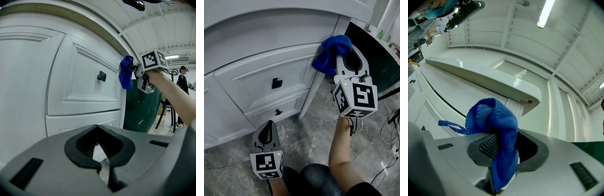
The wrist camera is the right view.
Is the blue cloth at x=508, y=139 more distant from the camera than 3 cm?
Yes.
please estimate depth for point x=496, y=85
About 14.6 cm.
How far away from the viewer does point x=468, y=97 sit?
About 14.3 cm.
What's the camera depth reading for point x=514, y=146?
About 7.8 cm.
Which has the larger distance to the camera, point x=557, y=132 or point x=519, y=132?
Point x=557, y=132.
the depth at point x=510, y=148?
About 7.6 cm.
